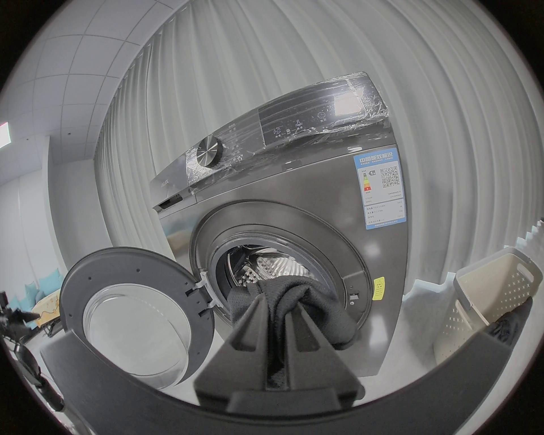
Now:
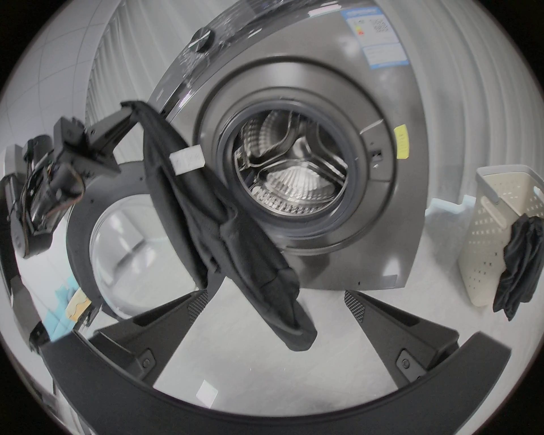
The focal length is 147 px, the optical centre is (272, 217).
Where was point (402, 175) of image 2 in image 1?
[374, 311]
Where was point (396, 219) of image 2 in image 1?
[367, 336]
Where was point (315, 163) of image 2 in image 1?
hidden
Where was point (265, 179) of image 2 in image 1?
[254, 261]
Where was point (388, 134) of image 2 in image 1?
[367, 281]
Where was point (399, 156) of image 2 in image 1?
[374, 298]
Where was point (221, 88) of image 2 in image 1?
[222, 209]
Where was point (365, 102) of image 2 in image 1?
[351, 256]
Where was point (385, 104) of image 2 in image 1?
[370, 259]
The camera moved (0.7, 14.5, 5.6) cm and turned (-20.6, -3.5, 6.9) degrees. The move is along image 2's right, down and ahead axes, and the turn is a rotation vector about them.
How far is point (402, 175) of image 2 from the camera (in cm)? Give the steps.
Match in image 1: (374, 311)
Lens distortion: too large to triangulate
Depth by eye: about 20.4 cm
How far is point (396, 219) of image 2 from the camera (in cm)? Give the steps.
Match in image 1: (367, 336)
Lens distortion: too large to triangulate
Depth by eye: about 25.5 cm
